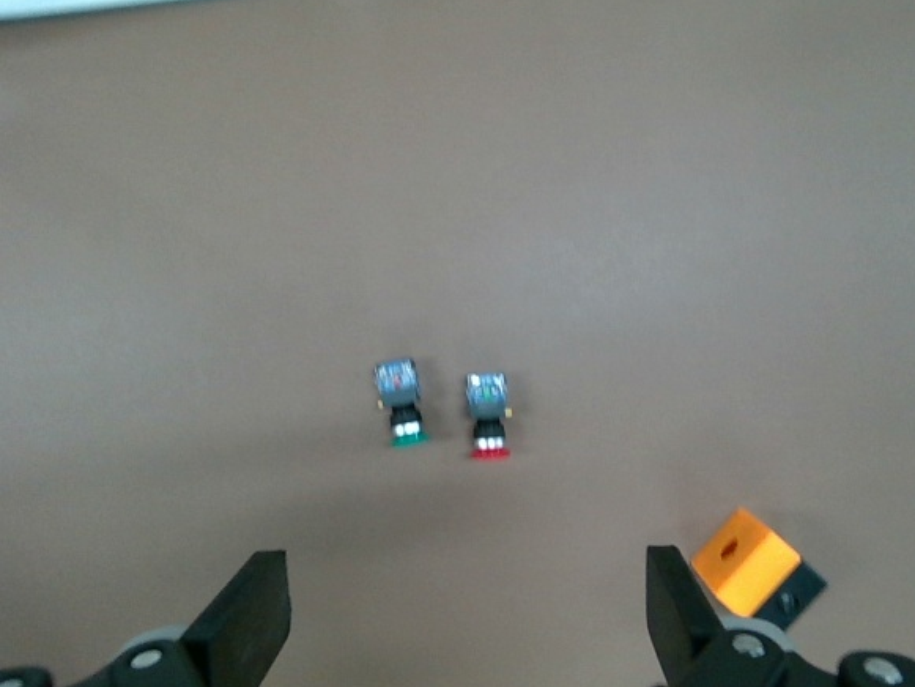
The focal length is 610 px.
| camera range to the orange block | 20 inches |
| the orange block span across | 3 inches |
